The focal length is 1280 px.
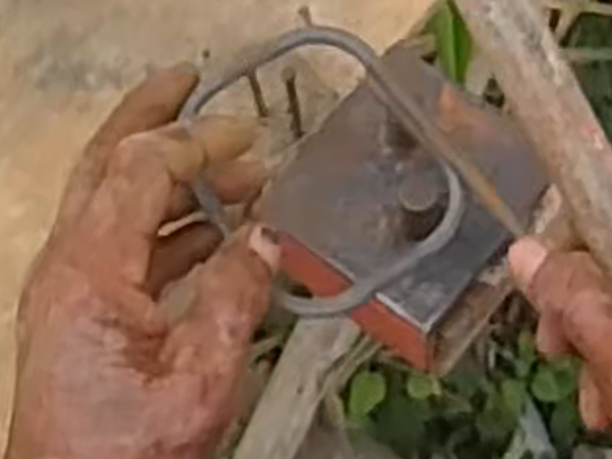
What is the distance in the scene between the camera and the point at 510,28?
1.208 feet

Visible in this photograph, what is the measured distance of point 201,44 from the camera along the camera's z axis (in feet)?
1.834

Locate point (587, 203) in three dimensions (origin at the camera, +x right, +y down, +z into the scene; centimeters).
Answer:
(8.6, -0.8, 39.3)

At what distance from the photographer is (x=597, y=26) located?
1.500 meters

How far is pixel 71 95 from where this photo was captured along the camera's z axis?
21.74 inches

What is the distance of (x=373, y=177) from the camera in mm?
522

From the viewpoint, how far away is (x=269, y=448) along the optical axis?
1.277 metres

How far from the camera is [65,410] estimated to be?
1.270 feet

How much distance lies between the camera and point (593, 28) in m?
1.500

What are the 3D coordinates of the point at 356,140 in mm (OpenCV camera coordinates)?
(21, -37, 532)

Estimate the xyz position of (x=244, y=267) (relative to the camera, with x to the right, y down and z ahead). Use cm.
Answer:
(-2.0, 1.2, 41.4)

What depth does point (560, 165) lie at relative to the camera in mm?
389

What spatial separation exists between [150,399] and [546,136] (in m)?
0.143
